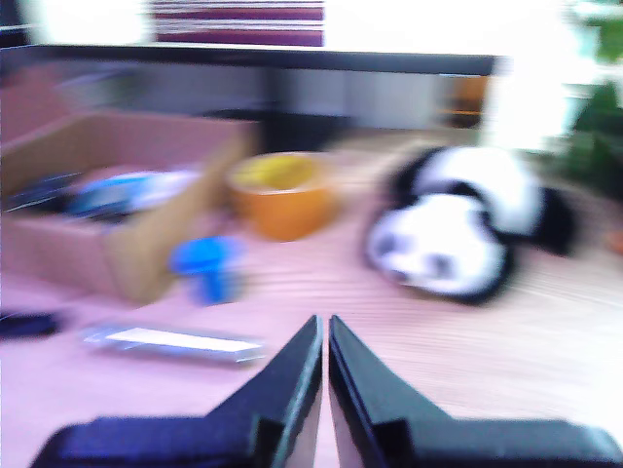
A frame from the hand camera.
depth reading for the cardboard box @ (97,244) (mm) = 299
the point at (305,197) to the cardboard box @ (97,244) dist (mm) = 162
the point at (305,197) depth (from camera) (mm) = 377
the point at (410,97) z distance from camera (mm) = 586
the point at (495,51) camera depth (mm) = 409
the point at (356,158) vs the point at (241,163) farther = point at (356,158)
